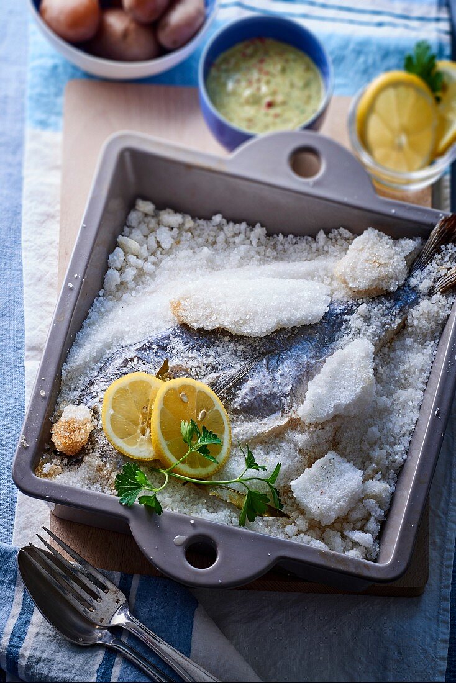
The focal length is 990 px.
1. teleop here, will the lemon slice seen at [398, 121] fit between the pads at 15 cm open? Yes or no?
Yes.
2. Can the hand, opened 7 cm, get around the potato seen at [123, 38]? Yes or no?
Yes.
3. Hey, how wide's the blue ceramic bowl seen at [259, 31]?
9.8 cm.
